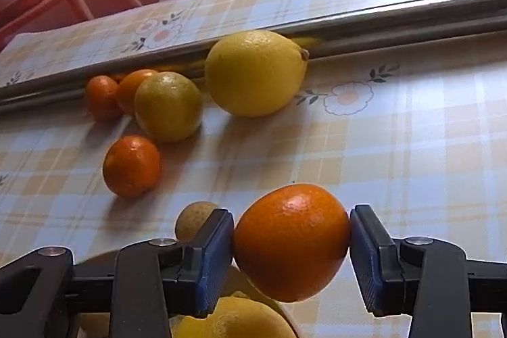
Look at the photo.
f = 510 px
If a tape measure were stretched from the large lemon at pixel (255,71) to the tangerine at pixel (132,160), which way would it unroll in the image, right or left?
[A] right
[B] left
Answer:
B
After rotating the image a quarter turn to the right, would the large lemon at pixel (255,71) sit above or below the tangerine at pixel (132,160)?
[A] above
[B] below
Answer:
B
